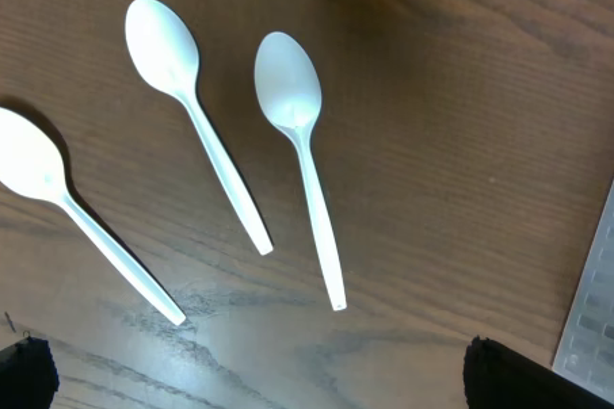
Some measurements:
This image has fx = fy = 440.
Input: Sideways, where's the white plastic spoon at (16, 151) compared to the fingertips? Use centimetres.
Output: 14 centimetres left
Input: Give the lateral move that would center the gripper on the white utensil at (164, 56). Use centimetres.
Output: 5 centimetres left
Input: How far ahead of the fingertips is the white utensil at (164, 56), measured along the gripper's pointing direction? Use centimetres.
Output: ~20 centimetres
